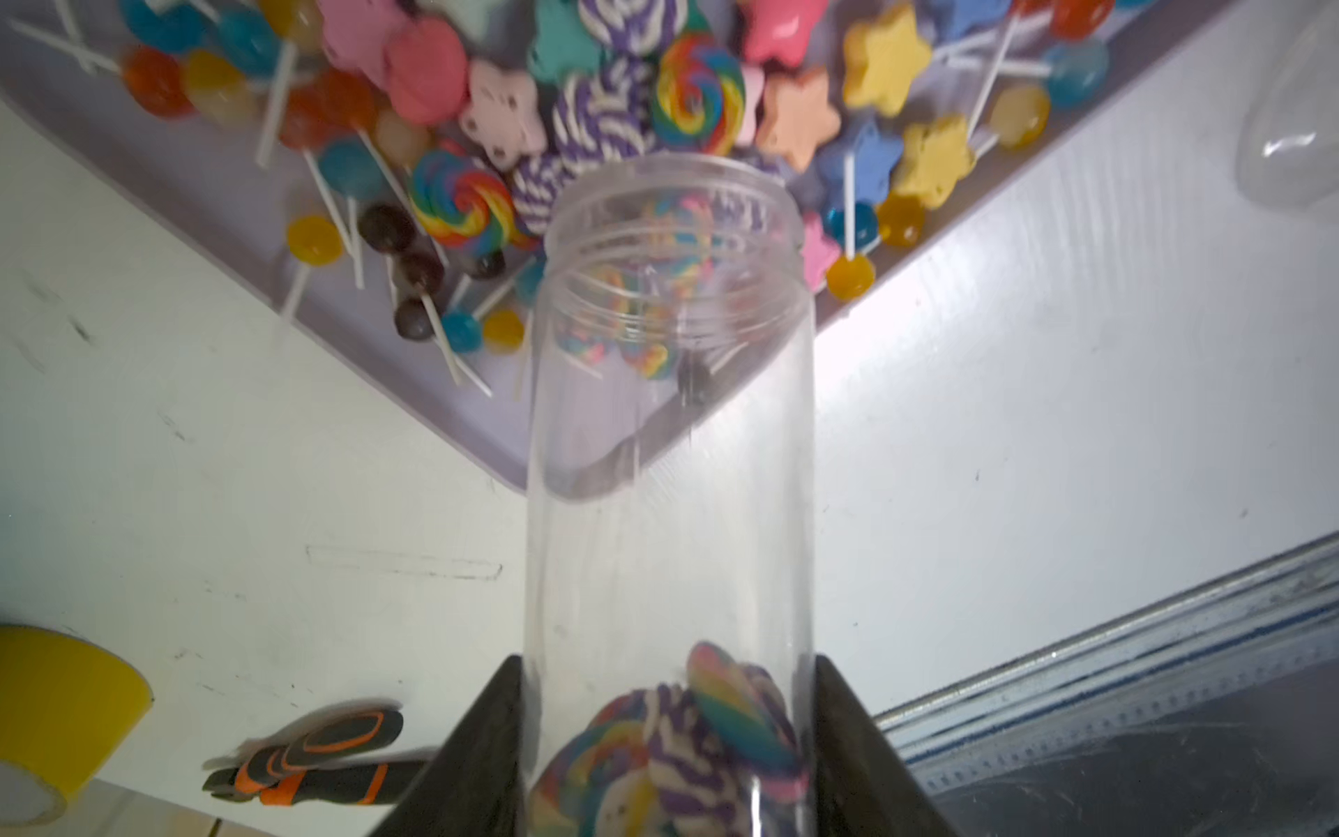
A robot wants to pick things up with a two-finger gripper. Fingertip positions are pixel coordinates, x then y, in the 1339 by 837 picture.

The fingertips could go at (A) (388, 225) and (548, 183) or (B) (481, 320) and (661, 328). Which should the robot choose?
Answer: A

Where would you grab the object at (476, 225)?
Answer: [[391, 206], [540, 195]]

